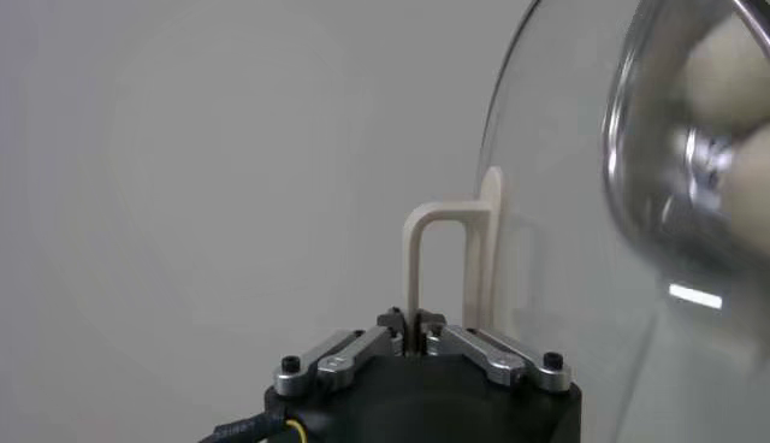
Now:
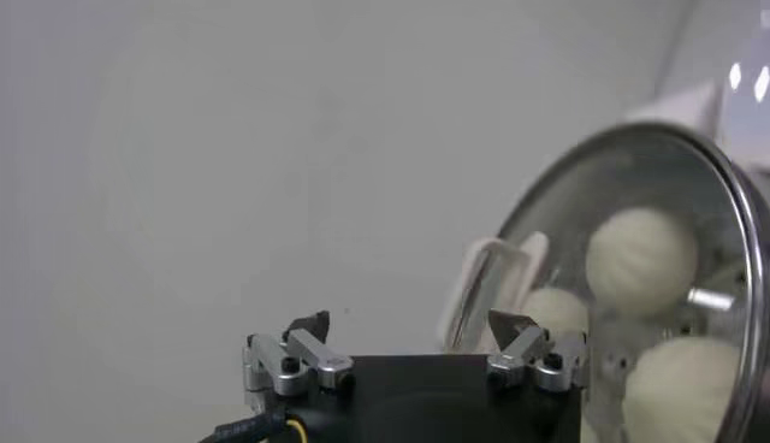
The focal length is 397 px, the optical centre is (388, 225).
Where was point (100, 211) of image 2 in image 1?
[186, 90]
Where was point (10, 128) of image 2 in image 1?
[86, 17]
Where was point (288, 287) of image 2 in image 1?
[387, 138]
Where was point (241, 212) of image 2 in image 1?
[324, 64]
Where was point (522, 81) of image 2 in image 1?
out of view
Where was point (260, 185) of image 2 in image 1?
[339, 30]
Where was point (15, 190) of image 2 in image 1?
[107, 83]
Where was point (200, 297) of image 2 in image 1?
[300, 163]
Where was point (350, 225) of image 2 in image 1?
[444, 58]
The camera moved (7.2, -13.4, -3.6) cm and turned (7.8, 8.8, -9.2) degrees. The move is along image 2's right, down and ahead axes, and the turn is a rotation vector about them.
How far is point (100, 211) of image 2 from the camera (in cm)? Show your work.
In image 1: (186, 90)
Lens distortion: small
Without the rotation = (186, 90) rotated by (-7.8, -8.8, 9.2) degrees = (136, 102)
Shift in y = 102 - 211 = -109 px
Pixels from centre = 102 - 225 = -123 px
Depth = (focal length · move down - pixels from centre · move ahead) / shift = (397 · (-13.4) - (-123) · (-3.6)) / (-109) = (-5319.8 - 442.8) / (-109) = -5762.6 / (-109) = 52.9 cm
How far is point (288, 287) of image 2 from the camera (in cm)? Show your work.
In image 1: (387, 138)
Lens distortion: small
Without the rotation = (387, 138) rotated by (-7.8, -8.8, 9.2) degrees = (336, 189)
Shift in y = 189 - 287 = -98 px
Pixels from centre = 189 - 225 = -36 px
Depth = (focal length · move down - pixels from centre · move ahead) / shift = (397 · (-13.4) - (-36) · (-3.6)) / (-98) = (-5319.8 - 129.6) / (-98) = -5449.4 / (-98) = 55.6 cm
